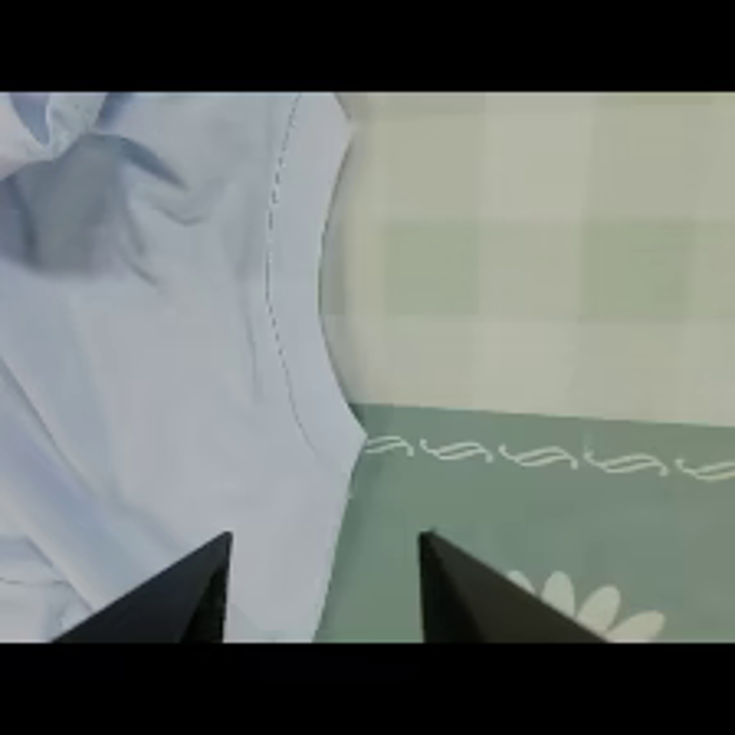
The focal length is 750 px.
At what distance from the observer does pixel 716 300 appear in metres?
0.29

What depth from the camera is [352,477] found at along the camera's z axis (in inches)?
14.07

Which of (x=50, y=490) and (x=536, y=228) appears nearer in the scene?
(x=536, y=228)

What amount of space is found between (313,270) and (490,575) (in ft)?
0.65

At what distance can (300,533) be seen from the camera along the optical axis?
374 millimetres

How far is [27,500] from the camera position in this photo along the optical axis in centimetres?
42.7

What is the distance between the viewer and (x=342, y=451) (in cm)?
35.4

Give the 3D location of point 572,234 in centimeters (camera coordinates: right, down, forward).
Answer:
(10.0, -6.9, 29.8)

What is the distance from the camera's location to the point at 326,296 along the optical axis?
0.34m

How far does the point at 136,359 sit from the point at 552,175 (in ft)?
0.69

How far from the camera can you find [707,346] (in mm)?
296

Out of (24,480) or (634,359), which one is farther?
(24,480)

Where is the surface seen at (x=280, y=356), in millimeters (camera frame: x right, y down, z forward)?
(-18, -24, 349)

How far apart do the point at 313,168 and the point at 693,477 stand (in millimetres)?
205

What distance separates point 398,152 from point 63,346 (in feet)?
0.64

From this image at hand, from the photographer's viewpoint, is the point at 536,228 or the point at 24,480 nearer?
the point at 536,228

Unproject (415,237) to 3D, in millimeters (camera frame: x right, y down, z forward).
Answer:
(40, -72, 316)

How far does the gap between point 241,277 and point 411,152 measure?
3.67 inches

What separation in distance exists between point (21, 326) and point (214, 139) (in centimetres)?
14.5

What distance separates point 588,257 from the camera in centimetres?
29.9

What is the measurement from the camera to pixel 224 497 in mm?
381
